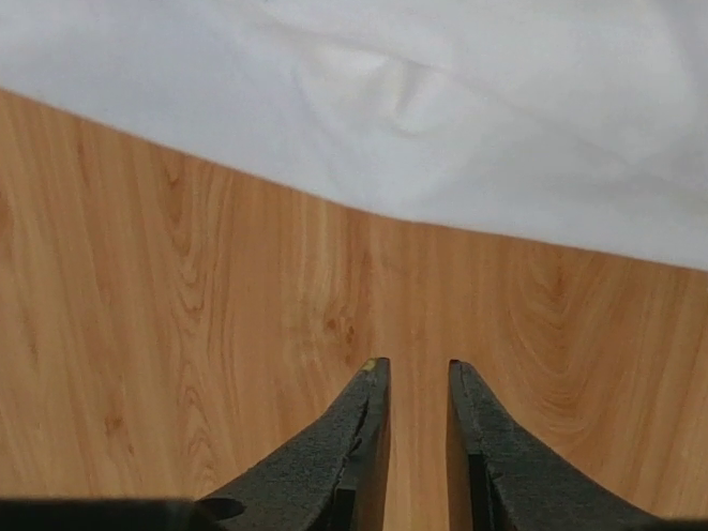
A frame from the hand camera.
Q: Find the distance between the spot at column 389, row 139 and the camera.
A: approximately 0.268m
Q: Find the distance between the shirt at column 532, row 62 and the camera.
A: approximately 0.240m
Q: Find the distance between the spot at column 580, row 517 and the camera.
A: approximately 0.068m
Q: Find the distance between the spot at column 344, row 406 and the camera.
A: approximately 0.113m
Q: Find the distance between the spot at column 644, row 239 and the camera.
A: approximately 0.238m
